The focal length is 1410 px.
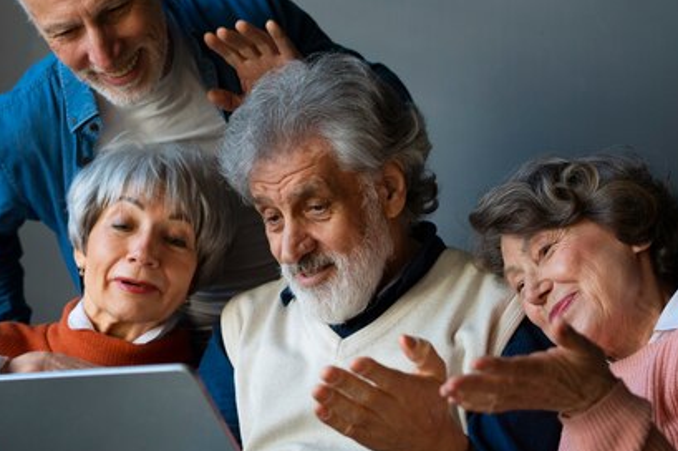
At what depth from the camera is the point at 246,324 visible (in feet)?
7.51

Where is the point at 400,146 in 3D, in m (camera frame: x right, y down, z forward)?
(0.10, -0.12, 2.22)

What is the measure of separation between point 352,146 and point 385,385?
57cm

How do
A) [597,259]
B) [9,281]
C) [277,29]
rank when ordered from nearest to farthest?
1. [597,259]
2. [277,29]
3. [9,281]

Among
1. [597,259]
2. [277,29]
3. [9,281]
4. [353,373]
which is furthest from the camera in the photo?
[9,281]

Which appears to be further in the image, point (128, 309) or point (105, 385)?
point (128, 309)

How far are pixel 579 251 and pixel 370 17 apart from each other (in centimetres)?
115

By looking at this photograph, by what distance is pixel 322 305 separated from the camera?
216cm

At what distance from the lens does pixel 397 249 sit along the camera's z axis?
2.25 metres

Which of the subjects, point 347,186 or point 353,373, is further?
point 347,186

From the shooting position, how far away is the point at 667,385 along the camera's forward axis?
184 cm

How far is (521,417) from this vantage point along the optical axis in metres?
2.03

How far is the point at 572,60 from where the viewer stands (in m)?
2.88

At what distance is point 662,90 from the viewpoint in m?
2.81

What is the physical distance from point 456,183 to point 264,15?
621mm

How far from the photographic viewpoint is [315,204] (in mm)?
2174

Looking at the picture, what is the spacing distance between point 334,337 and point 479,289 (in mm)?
240

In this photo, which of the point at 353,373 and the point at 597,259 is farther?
the point at 597,259

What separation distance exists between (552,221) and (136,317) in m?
0.74

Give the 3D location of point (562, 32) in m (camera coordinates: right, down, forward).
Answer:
(0.46, -0.39, 2.88)

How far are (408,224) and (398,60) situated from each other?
86cm

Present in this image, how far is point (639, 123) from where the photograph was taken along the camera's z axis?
2.83 meters

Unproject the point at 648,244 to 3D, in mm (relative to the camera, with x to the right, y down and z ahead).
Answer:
(460, 28, 2106)
